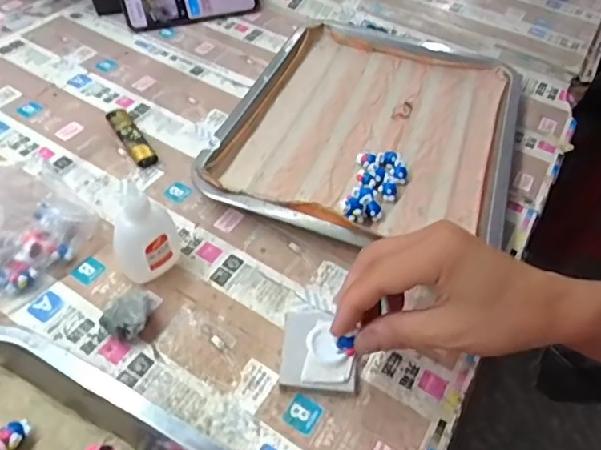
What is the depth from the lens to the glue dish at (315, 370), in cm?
35.0
